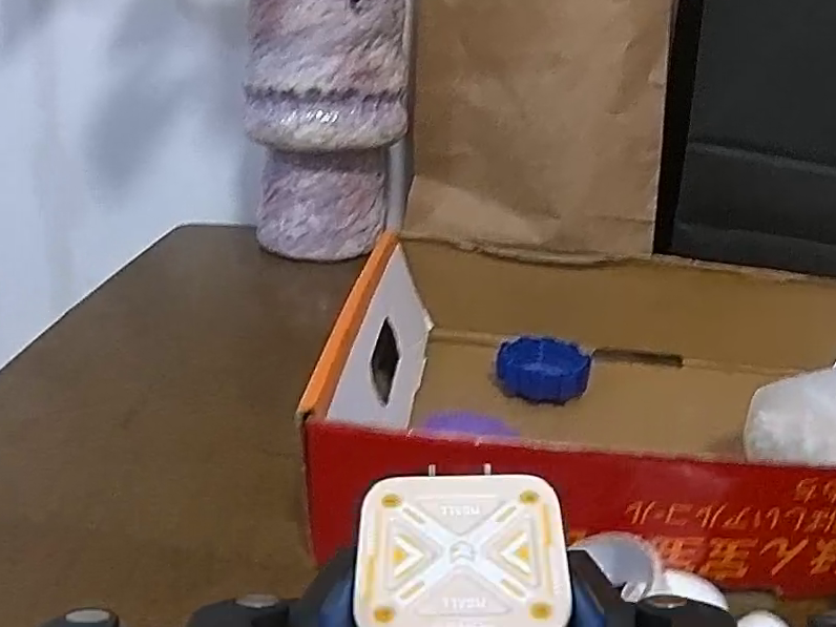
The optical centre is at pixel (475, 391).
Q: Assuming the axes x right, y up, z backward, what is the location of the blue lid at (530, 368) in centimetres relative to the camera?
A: 3.6, 0.3, -42.4
